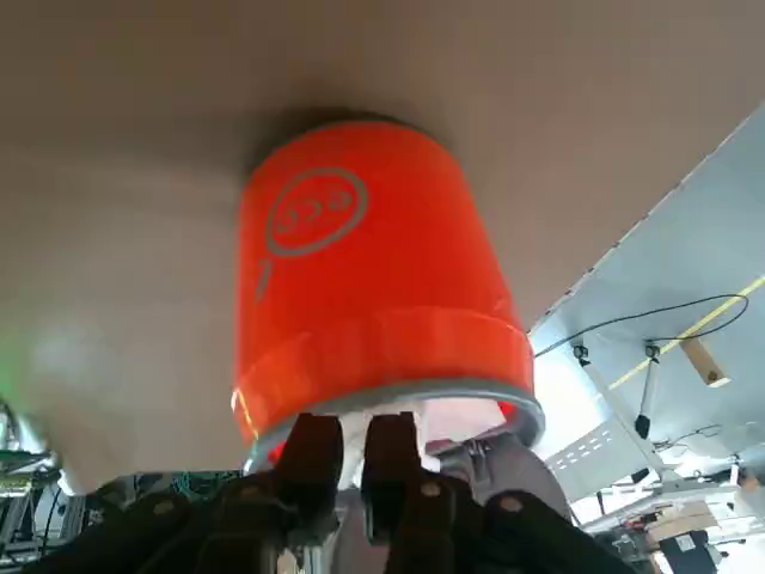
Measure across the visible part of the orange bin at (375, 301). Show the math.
Actual size ≈ 15.1 cm
Edge pixels: (238, 294), (502, 278)
Size in pixels = √((502 − 238)² + (294 − 278)²) = 264 px
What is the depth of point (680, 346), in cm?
235.3
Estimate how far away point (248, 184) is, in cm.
32.0
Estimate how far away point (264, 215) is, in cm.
27.8
